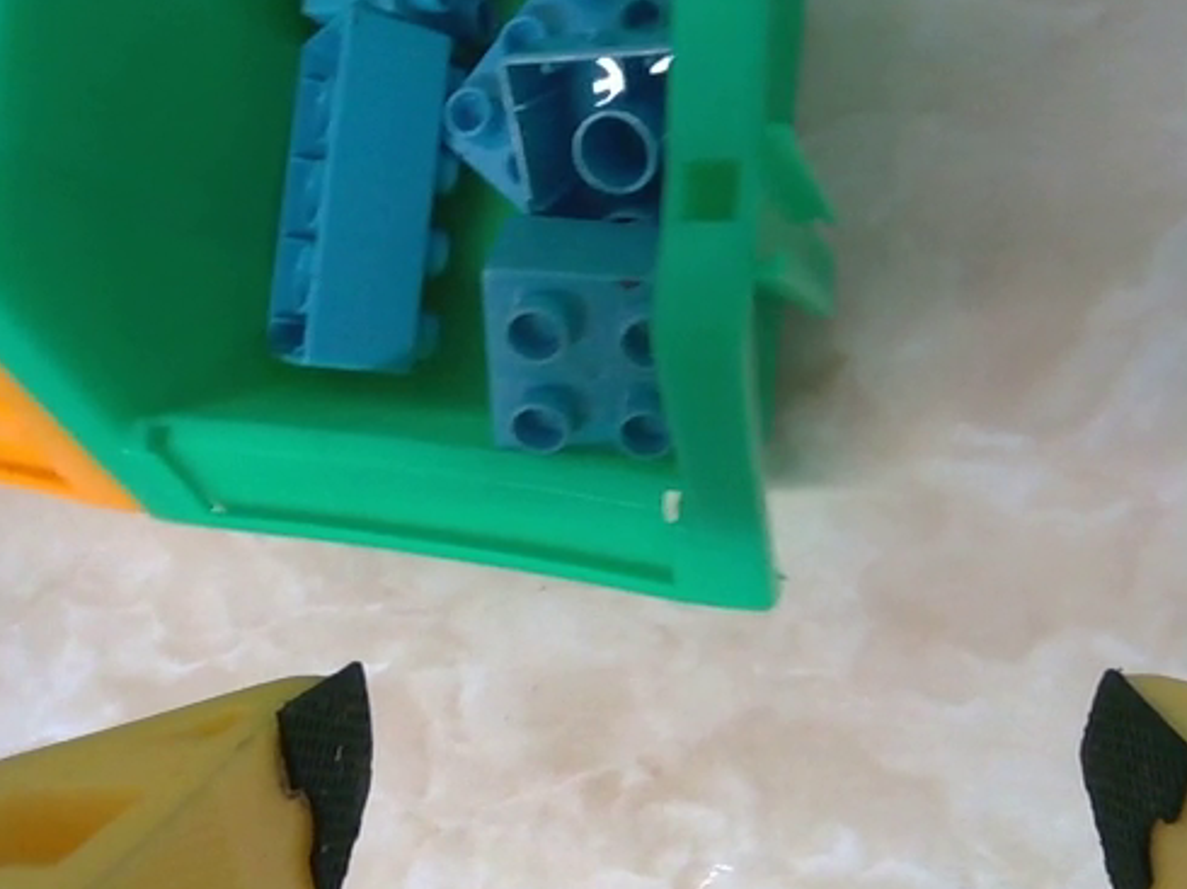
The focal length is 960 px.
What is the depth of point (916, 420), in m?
0.174
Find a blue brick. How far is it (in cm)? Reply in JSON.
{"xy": [359, 250], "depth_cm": 16.7}
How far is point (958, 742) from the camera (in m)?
0.169
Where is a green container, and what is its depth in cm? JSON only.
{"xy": [127, 32], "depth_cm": 15.3}
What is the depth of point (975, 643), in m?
0.170
